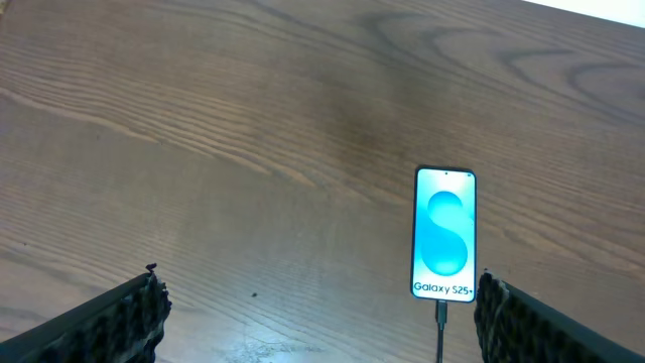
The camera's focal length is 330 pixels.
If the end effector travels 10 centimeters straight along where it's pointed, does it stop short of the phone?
Yes
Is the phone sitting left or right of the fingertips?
My answer: right.
